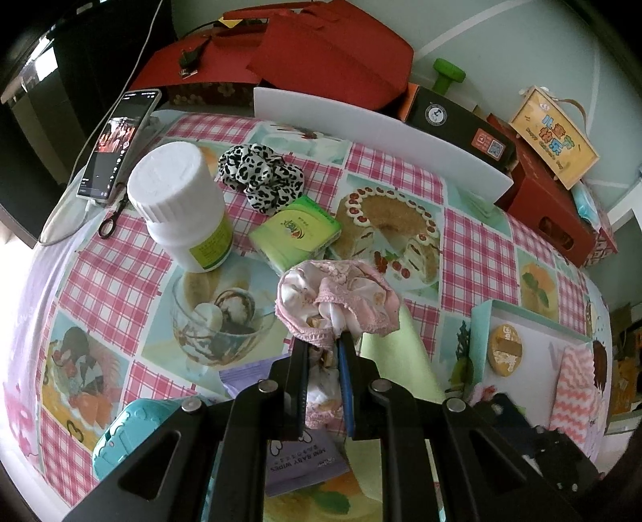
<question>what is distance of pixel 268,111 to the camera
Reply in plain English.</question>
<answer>The z-distance from the camera to pixel 268,111 is 0.293 m.</answer>
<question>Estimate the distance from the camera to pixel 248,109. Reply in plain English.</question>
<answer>The depth at pixel 248,109 is 0.398 m.</answer>
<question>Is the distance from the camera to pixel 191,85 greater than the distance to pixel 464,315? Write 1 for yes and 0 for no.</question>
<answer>1</answer>
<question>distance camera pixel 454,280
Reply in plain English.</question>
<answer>The distance between the lens and pixel 454,280 is 0.220 m.</answer>
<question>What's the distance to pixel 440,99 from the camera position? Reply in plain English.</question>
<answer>From the lens, pixel 440,99 is about 0.223 m away.</answer>
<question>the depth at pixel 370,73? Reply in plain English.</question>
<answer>The camera sees pixel 370,73 at a depth of 0.221 m.</answer>
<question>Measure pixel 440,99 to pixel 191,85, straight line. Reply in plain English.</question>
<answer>distance from pixel 440,99 to pixel 191,85 is roughly 0.487 m</answer>
